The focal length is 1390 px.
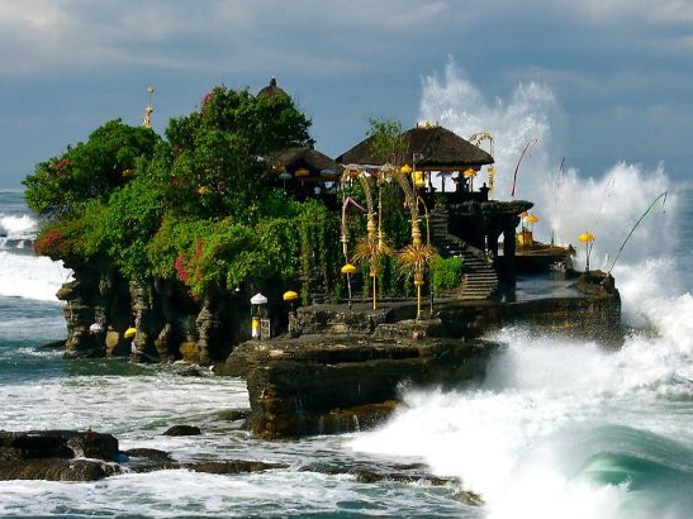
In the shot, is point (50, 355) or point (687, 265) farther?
point (687, 265)

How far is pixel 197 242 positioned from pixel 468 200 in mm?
9698

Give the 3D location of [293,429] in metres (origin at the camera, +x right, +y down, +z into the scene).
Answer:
(-1.10, 3.53, 28.89)

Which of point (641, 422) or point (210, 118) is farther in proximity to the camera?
point (210, 118)

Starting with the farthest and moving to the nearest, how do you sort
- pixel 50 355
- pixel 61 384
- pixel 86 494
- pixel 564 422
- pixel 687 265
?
pixel 687 265
pixel 50 355
pixel 61 384
pixel 564 422
pixel 86 494

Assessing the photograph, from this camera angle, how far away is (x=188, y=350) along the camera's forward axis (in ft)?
137

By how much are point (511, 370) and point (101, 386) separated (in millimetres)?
11089

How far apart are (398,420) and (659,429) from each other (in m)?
5.39

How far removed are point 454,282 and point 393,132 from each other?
7.99 metres

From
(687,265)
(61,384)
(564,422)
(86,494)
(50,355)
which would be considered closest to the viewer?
(86,494)

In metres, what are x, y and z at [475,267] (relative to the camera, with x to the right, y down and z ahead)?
(3.69, 0.23, 39.73)

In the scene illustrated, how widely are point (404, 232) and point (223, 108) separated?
848cm

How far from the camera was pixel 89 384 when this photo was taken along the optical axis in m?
37.6

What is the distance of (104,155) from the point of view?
47.1 meters

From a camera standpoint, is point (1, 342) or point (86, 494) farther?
point (1, 342)

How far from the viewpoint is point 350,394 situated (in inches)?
1185

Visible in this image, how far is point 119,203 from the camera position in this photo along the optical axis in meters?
44.1

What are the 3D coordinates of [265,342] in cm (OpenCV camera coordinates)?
(-183, 187, 3141)

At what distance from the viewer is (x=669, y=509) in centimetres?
2128

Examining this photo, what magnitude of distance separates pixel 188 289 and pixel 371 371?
12664mm

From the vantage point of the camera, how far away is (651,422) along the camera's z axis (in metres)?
29.6

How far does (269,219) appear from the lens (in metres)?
40.5

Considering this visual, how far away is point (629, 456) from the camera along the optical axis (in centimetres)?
2471
